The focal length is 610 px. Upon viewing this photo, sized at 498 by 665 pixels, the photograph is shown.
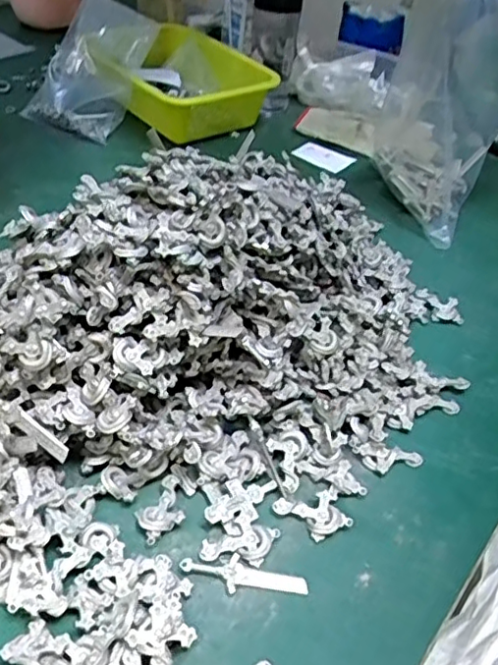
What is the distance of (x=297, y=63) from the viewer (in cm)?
98.8

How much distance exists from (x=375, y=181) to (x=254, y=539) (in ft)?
1.791

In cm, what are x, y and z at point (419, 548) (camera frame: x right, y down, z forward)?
(11.2, 14.2, 40.0)

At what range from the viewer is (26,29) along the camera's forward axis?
1179 mm

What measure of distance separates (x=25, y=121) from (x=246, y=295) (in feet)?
1.878

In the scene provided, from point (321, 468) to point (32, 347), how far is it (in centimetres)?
21.6

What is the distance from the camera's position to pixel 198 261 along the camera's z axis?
1.376 feet

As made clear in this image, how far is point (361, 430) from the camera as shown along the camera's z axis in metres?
0.458

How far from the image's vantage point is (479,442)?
0.478 meters

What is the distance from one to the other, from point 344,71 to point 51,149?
509mm

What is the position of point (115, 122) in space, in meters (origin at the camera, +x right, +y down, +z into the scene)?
(-0.183, -0.288, 0.842)

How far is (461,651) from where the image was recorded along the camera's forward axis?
2.396 ft

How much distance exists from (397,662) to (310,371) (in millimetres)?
210

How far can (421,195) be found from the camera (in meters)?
0.746

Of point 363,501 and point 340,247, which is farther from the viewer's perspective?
point 340,247

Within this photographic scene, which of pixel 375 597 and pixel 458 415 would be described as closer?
pixel 375 597

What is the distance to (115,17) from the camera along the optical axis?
836 mm

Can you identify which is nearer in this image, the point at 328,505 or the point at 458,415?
the point at 328,505

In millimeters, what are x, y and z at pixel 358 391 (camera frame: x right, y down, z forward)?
(87, 47, 489)

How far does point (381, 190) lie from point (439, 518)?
0.482 metres

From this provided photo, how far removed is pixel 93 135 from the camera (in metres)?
0.827

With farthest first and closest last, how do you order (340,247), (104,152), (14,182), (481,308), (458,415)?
(104,152)
(14,182)
(481,308)
(340,247)
(458,415)

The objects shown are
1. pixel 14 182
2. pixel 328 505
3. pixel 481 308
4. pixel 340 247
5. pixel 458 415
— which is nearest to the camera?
pixel 328 505
